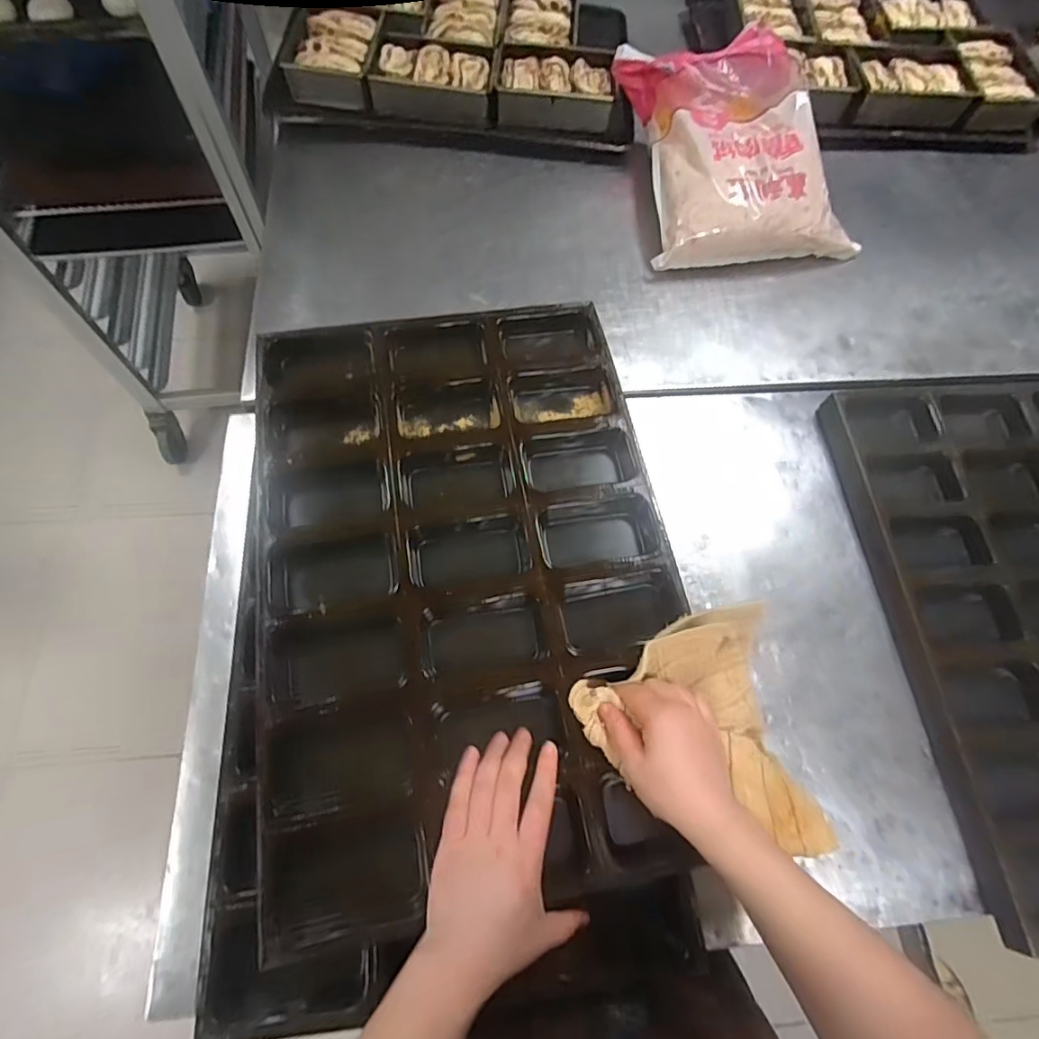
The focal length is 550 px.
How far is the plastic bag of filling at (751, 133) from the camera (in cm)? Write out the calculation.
Edges: (748, 25), (794, 259)
True size ≈ 35.1 cm
Size in pixels = √((794 − 748)² + (259 − 25)²) = 238 px
Distance = focal length × true size / size in pixels = 550 × 35.1 / 238 = 81.1 cm
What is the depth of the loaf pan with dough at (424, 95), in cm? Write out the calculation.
Edges: (368, 86), (489, 89)
True size ≈ 19.5 cm
Size in pixels = √((489 − 368)² + (89 − 86)²) = 121 px
Distance = focal length × true size / size in pixels = 550 × 19.5 / 121 = 88.6 cm
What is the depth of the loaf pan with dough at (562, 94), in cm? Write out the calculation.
Edges: (496, 87), (614, 95)
True size ≈ 19.4 cm
Size in pixels = √((614 − 496)² + (95 − 87)²) = 118 px
Distance = focal length × true size / size in pixels = 550 × 19.4 / 118 = 90.4 cm
